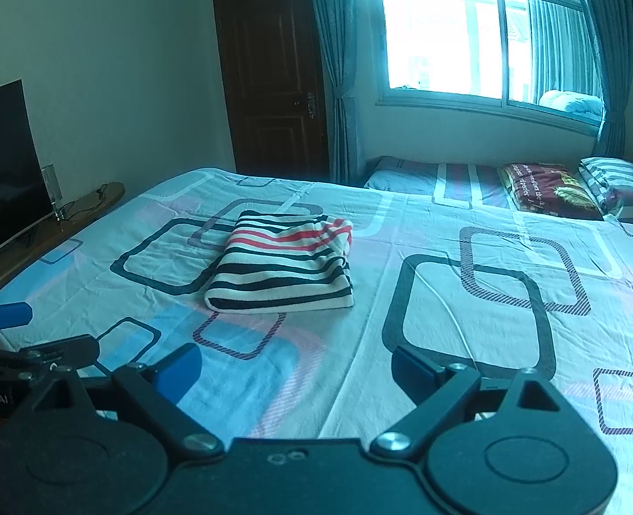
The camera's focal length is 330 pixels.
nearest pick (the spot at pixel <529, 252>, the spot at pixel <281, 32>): the spot at pixel <529, 252>
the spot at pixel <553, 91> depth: 181 centimetres
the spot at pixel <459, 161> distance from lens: 197 centimetres
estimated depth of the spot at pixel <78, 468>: 4 centimetres
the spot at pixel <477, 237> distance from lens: 65 centimetres
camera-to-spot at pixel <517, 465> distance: 4 centimetres
